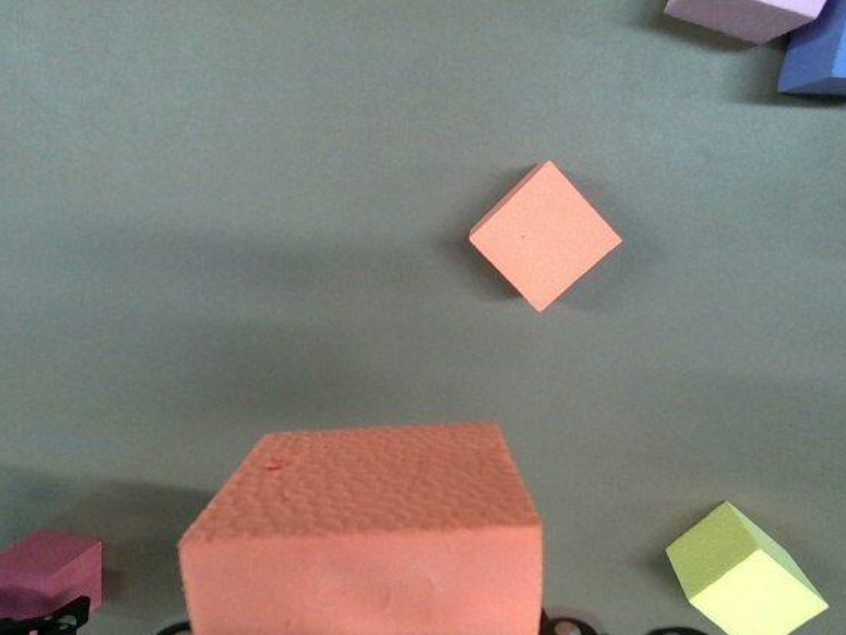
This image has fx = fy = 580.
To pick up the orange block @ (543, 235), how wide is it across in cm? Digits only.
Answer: 5.8
